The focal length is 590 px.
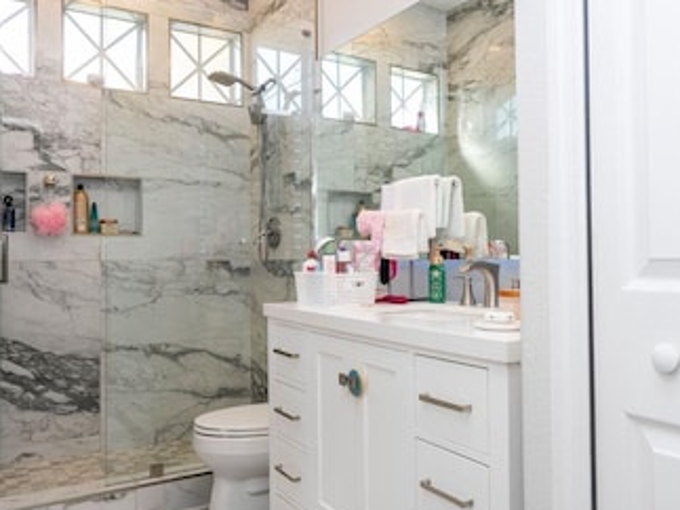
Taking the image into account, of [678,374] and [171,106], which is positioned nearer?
[678,374]

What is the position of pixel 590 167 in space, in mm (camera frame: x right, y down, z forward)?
(460, -161, 1083)

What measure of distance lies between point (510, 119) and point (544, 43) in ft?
2.49

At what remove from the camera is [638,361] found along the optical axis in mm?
1020

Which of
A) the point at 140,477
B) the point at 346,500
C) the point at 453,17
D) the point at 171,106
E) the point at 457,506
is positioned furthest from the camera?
the point at 171,106

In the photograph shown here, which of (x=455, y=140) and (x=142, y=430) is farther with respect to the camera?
(x=142, y=430)

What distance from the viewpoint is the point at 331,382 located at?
1725mm

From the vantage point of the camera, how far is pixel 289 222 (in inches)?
115

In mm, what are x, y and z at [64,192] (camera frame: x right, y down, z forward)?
(-1422, -322, 3017)

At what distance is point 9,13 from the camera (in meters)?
2.91

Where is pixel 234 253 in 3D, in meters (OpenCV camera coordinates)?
(-0.58, -0.01, 3.26)

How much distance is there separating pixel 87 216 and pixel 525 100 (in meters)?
2.55

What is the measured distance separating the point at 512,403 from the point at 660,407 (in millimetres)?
268

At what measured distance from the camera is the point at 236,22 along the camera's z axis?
335 cm

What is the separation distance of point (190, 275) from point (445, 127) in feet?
5.58

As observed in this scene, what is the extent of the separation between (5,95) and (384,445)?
2559 millimetres

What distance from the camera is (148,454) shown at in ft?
9.45

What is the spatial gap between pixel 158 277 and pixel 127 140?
0.73 m

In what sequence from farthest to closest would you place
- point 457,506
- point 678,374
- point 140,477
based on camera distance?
point 140,477
point 457,506
point 678,374

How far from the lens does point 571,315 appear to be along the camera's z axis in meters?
1.07

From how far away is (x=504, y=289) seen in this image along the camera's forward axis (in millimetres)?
1818

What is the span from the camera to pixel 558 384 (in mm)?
1081

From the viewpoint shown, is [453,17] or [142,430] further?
[142,430]
